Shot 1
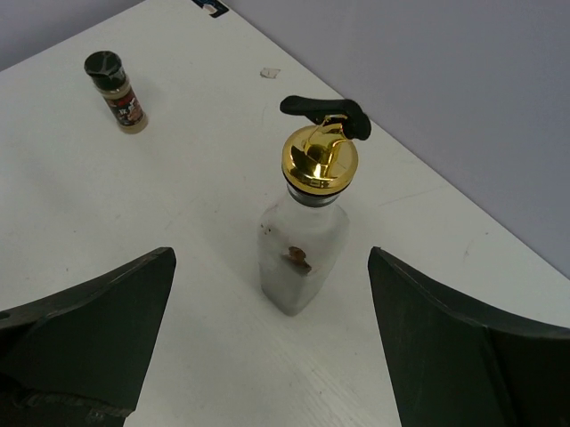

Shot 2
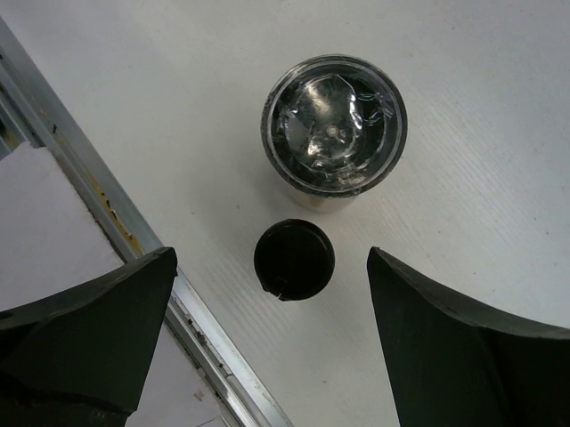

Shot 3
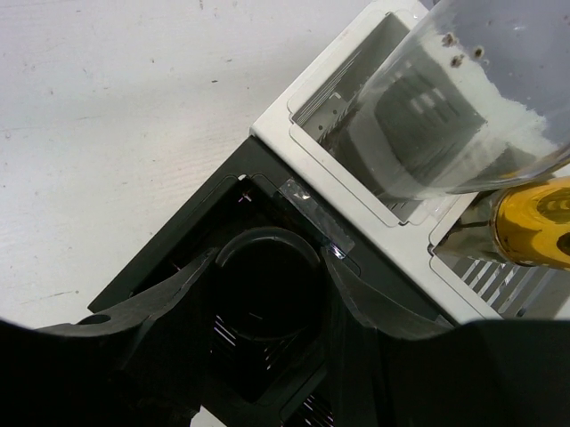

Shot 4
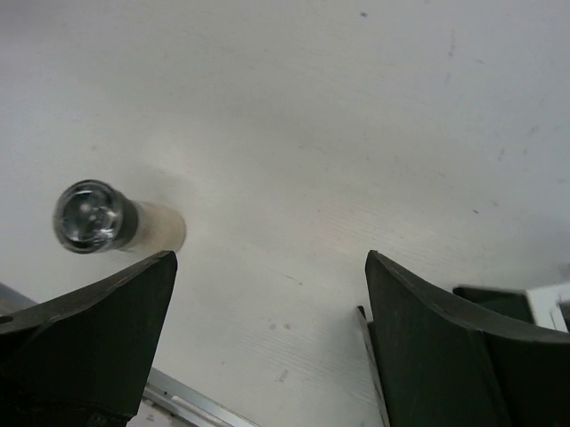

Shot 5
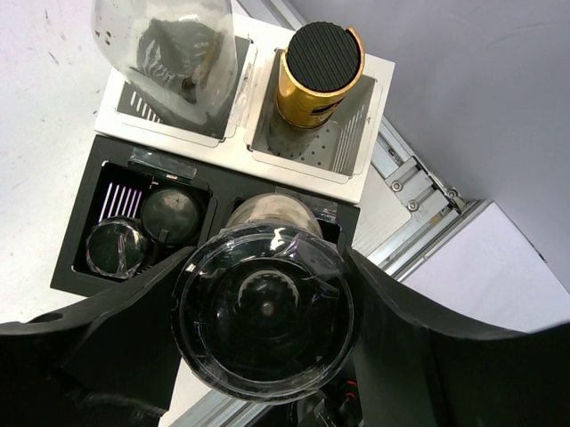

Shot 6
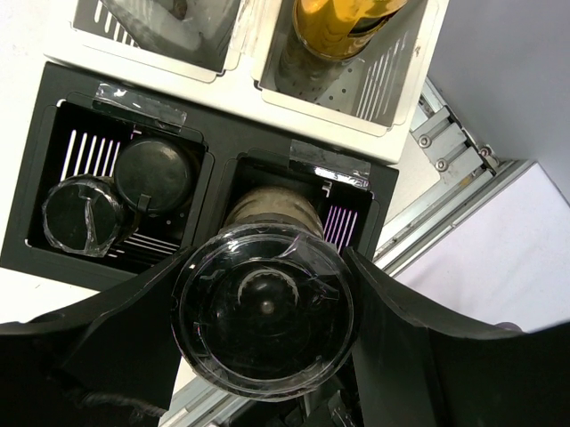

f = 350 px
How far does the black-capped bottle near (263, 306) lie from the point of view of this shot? About 11.1 cm.
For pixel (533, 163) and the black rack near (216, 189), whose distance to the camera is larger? Pixel (533, 163).
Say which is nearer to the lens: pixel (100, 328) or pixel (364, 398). Pixel (100, 328).
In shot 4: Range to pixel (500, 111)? About 37.9 cm.
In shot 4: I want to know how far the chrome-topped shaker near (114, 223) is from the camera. About 28.3 cm.
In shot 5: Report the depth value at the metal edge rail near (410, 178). About 40.1 cm.
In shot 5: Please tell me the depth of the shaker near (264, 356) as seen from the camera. About 11.3 cm.
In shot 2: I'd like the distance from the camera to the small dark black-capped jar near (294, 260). About 17.2 cm.
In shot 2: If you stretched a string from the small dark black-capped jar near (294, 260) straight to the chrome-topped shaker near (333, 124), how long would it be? About 6.7 cm.
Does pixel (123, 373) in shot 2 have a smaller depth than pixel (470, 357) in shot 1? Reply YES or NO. NO.
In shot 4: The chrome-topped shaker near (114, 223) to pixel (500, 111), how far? About 40.6 cm.
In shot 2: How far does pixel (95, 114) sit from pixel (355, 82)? About 24.8 cm.
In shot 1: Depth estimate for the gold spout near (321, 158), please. About 15.9 cm.
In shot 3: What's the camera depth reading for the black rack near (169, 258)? About 15.7 cm.
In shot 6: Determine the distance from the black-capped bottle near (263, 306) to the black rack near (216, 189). About 8.6 cm.
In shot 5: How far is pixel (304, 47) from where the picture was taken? About 17.5 cm.
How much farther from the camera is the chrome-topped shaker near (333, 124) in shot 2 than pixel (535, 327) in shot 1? 7.7 cm.
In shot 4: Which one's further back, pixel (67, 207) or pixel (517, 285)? Pixel (517, 285).
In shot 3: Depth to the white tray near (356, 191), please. About 16.5 cm.
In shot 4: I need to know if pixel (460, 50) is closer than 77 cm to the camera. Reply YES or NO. YES.
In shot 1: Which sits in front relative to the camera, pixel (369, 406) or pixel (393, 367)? Pixel (393, 367).
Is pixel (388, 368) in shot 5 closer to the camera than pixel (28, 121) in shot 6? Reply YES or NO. YES.
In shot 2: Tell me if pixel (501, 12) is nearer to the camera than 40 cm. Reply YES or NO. YES.
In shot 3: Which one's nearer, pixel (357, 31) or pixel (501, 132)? Pixel (501, 132).
